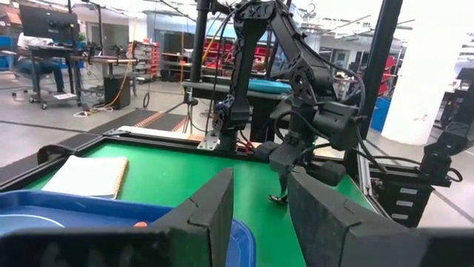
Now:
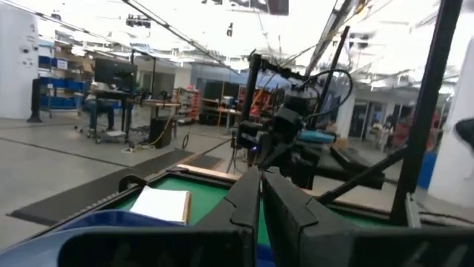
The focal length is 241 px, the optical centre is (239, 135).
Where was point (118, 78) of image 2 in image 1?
[55, 30]
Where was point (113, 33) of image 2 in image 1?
out of view
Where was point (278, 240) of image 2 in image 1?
on the gripper
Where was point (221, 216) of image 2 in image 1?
on the gripper
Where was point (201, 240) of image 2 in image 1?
on the gripper
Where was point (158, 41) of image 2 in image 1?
out of view
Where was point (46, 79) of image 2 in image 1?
out of view
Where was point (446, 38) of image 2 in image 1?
out of view
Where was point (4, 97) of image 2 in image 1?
out of view
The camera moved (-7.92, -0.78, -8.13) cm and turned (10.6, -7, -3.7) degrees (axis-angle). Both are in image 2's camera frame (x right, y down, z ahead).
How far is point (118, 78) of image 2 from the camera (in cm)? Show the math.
In image 1: (55, 30)
Lens distortion: small
Without the rotation = (55, 30) rotated by (-10.6, 7, 3.7) degrees = (112, 76)
Parallax in x = 112 - 118 = -6 px, too small to triangulate
Depth ~ 430.0 cm
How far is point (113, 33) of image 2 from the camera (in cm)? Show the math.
In image 1: out of view, so can't triangulate
Depth ~ 512.1 cm
